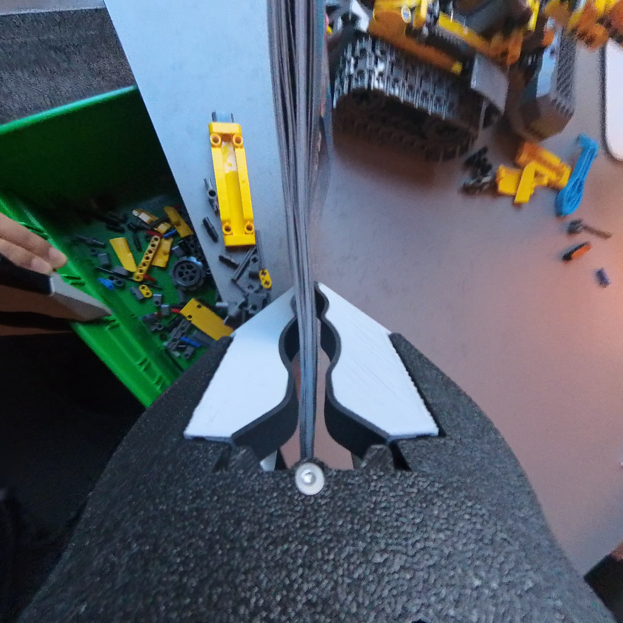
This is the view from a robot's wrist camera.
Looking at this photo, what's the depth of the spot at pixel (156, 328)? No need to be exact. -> ~30 cm.
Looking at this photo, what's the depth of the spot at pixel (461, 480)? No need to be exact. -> ~6 cm.
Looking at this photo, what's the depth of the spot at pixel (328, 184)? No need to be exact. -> ~22 cm.
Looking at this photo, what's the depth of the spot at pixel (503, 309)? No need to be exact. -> ~29 cm.
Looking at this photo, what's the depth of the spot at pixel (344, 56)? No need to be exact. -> ~19 cm.
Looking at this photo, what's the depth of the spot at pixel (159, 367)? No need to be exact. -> ~26 cm.
